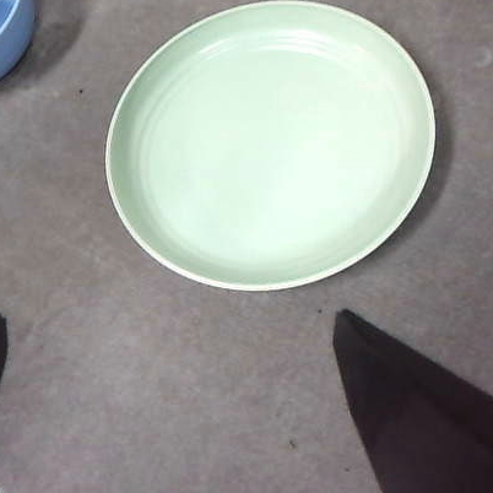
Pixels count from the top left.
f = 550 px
Question: Edge to edge, how wide is the green plate near (274, 134)? Use a full sentence.
Answer: From the image, the width of the green plate near (274, 134) is estimated at 0.198 m.

